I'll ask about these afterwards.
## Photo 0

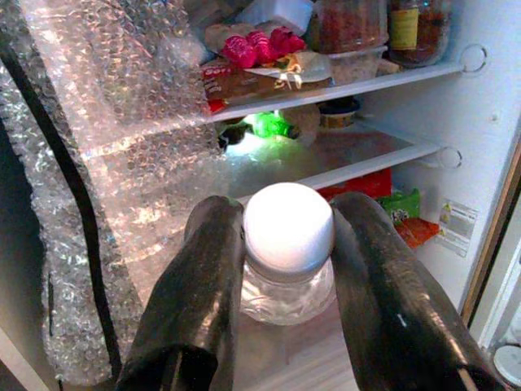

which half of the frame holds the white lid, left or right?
Right
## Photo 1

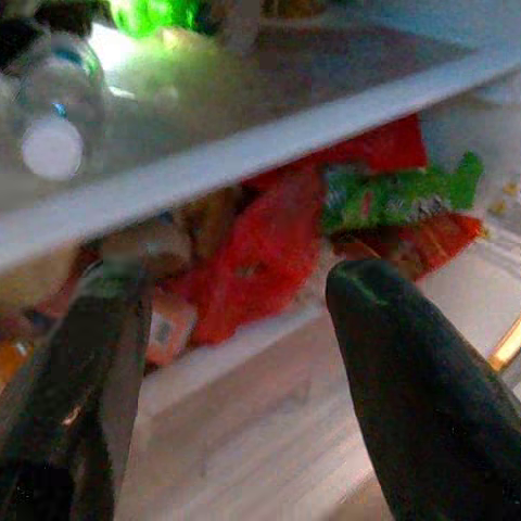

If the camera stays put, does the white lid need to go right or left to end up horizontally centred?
Right
